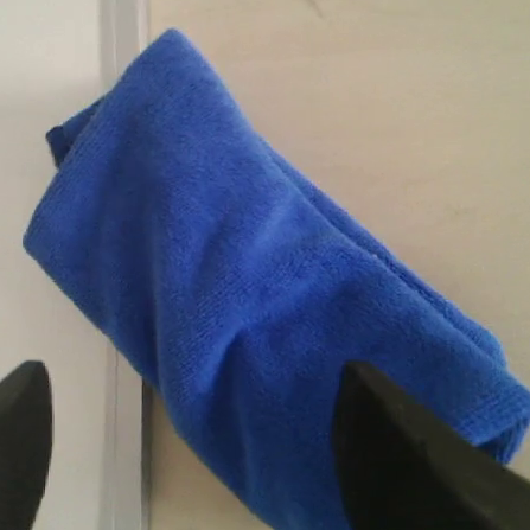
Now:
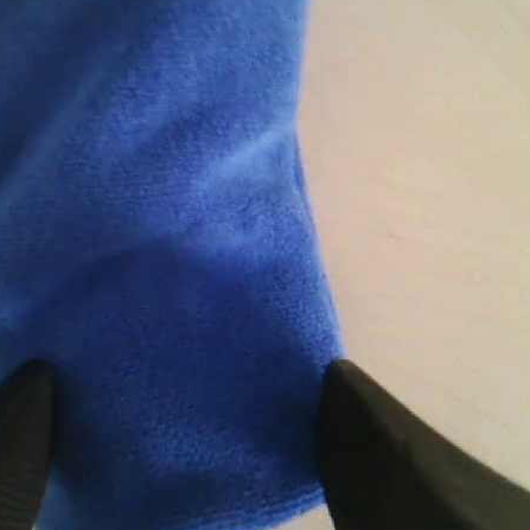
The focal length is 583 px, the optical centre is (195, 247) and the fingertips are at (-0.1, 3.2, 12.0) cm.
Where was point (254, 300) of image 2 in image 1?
[341, 317]
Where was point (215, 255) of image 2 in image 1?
[296, 303]
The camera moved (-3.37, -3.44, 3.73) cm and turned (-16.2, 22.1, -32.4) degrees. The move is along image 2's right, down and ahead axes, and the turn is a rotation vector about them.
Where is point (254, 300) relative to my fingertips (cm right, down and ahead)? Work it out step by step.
Same point in image 1: (341, 317)
Lens distortion: small
Without the rotation = (341, 317) rotated by (16.2, -22.1, 32.4) degrees = (110, 162)
Parallax in x = 110 − 254 = -144 px
Pixels from centre = 110 − 195 = -85 px
Depth = (focal length × move right − pixels from centre × move ahead) / parallax = (583 × (-3.37) − (-85) × 3.73) / (-144) = (-1964.71 − (-317.05)) / (-144) = -1647.66 / (-144) = 11.4 cm
Right of the camera = (x − centre x) × depth / focal length = (254 − 195) × 11.4 / 583 = 1.2 cm
Down from the camera = (y − centre y) × depth / focal length = (300 − 247) × 11.4 / 583 = 1.0 cm
Offset = (right, down, depth) − fingertips = (1.2, 1.0, 11.4) − (-0.1, 3.2, 12.0) = (1.3, -2.2, -0.6) cm
Would closing now pinch that exact spot? no
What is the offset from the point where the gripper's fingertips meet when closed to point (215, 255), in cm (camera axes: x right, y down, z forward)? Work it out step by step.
Same point in image 1: (296, 303)
Lens distortion: small
Without the rotation = (296, 303) rotated by (16.2, -22.1, 32.4) degrees = (79, 126)
Parallax in x = 79 − 215 = -136 px
Pixels from centre = 79 − 195 = -116 px
Depth = (focal length × move right − pixels from centre × move ahead) / parallax = (583 × (-3.37) − (-116) × 3.73) / (-136) = (-1964.71 − (-432.68)) / (-136) = -1532.03 / (-136) = 11.3 cm
Right of the camera = (x − centre x) × depth / focal length = (215 − 195) × 11.3 / 583 = 0.4 cm
Down from the camera = (y − centre y) × depth / focal length = (255 − 247) × 11.3 / 583 = 0.2 cm
Offset = (right, down, depth) − fingertips = (0.4, 0.2, 11.3) − (-0.1, 3.2, 12.0) = (0.5, -3.0, -0.7) cm
Would closing now pinch that exact spot? no
